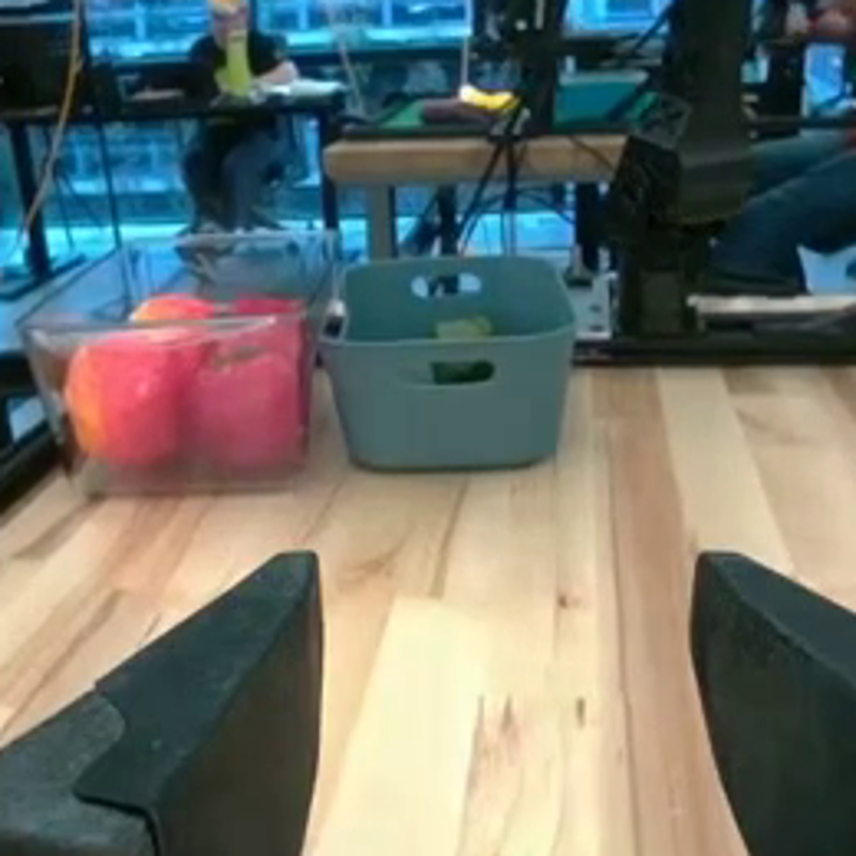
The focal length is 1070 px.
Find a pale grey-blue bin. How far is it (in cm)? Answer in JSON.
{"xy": [416, 423], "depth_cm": 57.9}
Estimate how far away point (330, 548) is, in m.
0.519
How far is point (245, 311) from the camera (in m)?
0.652
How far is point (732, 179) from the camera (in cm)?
69.6
